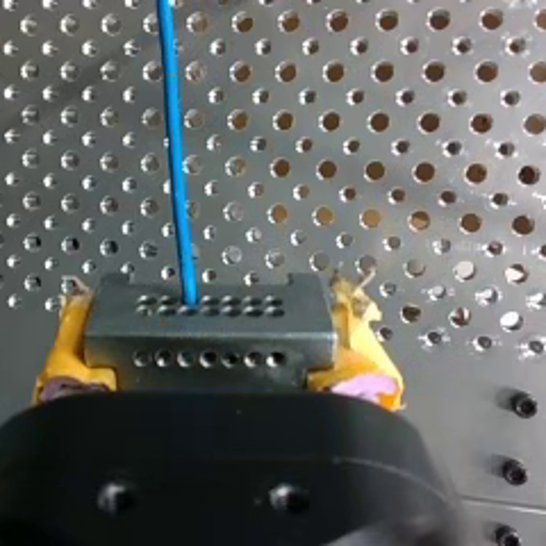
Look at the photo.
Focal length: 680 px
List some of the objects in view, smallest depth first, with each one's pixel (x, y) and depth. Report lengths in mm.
- black screw: [522, 403], 288 mm
- black screw: [515, 472], 294 mm

